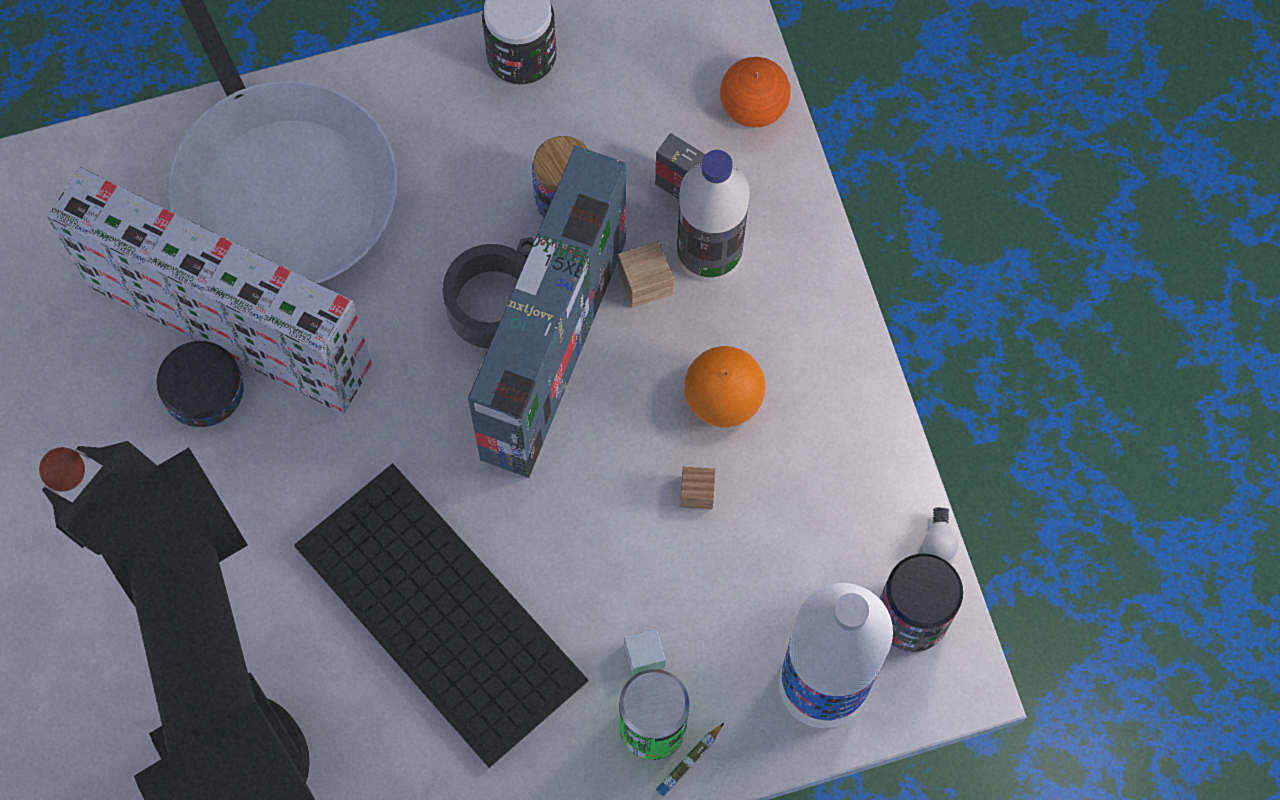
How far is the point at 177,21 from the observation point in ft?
10.730

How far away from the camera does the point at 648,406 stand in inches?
94.26

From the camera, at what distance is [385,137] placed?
2442mm

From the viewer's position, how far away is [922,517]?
92.79 inches

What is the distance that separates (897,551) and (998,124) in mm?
1058

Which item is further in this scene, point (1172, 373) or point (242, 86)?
point (1172, 373)

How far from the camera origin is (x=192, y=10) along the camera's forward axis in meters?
2.470

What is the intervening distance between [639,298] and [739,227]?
146mm

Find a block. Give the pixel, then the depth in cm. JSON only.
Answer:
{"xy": [697, 487], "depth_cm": 233.1}

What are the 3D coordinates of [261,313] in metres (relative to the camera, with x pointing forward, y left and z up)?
(2.226, 0.364, 0.083)

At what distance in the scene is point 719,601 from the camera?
7.635ft

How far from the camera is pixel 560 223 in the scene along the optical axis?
224.5 centimetres

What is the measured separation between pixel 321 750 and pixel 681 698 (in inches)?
14.70

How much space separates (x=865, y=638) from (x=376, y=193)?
2.535 ft

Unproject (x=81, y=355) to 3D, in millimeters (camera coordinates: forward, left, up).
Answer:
(2409, 582, 46)

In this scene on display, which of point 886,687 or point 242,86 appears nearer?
point 886,687

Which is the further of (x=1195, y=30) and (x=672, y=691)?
(x=1195, y=30)

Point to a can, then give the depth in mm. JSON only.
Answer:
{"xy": [653, 714], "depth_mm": 2166}

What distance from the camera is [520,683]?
2282mm
